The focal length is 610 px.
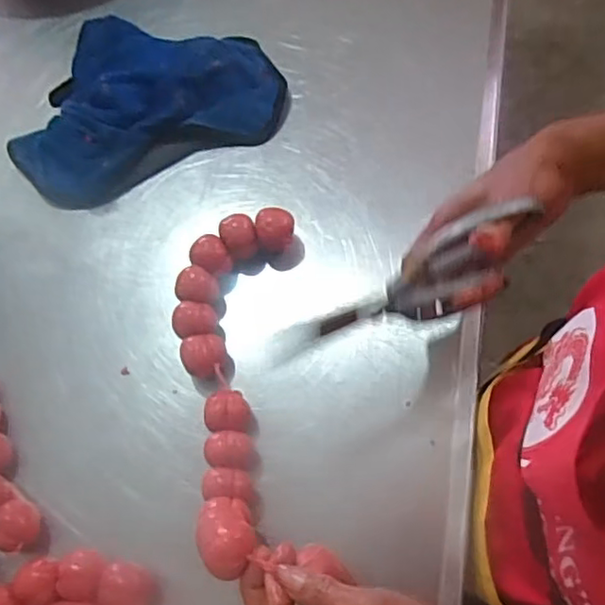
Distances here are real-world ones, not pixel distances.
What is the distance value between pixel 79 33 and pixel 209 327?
0.371 meters

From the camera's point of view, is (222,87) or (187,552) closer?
(187,552)

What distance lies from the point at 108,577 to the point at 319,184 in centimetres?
39.5

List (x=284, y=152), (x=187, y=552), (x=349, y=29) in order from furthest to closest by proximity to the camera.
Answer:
(x=349, y=29)
(x=284, y=152)
(x=187, y=552)

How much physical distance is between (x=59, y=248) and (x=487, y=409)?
1.360 feet

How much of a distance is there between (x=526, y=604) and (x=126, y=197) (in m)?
0.489

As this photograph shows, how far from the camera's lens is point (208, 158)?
62.0 centimetres

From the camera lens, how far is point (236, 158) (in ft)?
2.026

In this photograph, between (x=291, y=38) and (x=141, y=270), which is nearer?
(x=141, y=270)

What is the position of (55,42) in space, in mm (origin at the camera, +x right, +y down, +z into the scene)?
(-262, -271, 697)

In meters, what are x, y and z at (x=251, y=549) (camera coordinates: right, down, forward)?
(-0.031, 0.154, 0.364)

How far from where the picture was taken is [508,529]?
16.29 inches

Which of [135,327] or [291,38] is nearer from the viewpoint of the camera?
[135,327]

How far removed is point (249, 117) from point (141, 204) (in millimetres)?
135

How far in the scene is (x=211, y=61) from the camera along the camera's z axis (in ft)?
2.073

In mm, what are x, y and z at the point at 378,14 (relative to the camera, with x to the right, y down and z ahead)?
(83, -304, 699)

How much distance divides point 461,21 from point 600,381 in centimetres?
55.8

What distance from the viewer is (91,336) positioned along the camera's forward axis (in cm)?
54.9

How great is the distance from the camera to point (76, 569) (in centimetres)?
44.4

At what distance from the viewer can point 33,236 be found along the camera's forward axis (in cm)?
60.5

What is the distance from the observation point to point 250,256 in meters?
0.552

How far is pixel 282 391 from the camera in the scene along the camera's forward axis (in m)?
0.517

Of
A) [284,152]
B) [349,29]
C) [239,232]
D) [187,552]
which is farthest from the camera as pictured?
[349,29]
